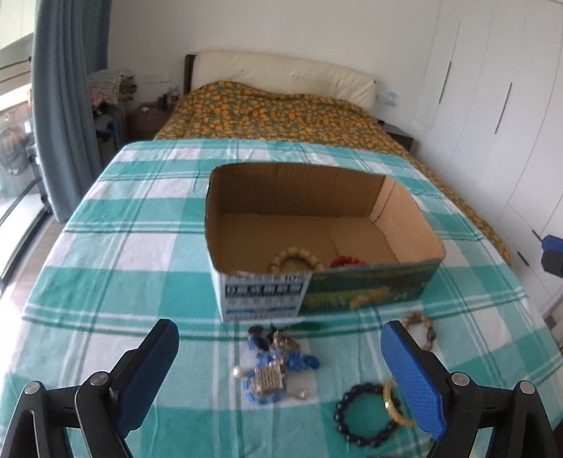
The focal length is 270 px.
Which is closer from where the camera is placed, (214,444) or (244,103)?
(214,444)

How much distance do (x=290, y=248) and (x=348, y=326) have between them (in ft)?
0.431

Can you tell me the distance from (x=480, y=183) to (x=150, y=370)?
2.468 metres

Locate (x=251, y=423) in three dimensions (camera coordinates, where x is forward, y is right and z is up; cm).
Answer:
(19.5, -2.7, -17.4)

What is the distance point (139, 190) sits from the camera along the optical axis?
464 millimetres

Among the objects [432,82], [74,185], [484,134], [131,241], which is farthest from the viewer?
[432,82]

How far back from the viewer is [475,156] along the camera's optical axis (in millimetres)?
1823

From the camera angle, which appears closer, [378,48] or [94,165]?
[94,165]

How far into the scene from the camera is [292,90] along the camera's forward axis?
211.9 cm

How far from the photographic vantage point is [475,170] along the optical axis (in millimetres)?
1840

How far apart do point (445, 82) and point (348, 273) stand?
2.823 m

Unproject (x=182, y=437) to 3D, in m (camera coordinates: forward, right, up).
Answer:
(0.172, -0.087, -0.182)

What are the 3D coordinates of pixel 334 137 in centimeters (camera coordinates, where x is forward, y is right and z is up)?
(180.1, 37.7, 65.4)

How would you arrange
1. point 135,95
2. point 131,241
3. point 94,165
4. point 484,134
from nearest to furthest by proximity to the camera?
point 131,241
point 94,165
point 484,134
point 135,95

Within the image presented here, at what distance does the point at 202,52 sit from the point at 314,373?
7.997 feet

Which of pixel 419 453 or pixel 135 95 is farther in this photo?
pixel 135 95

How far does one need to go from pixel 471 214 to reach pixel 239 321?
147.3 cm

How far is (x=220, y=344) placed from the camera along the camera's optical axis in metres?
0.258

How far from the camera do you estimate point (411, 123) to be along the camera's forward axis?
265.0cm

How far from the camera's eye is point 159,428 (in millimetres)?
173

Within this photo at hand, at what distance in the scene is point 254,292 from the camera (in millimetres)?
254

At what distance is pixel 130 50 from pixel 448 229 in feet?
8.838

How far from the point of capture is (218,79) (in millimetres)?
1976
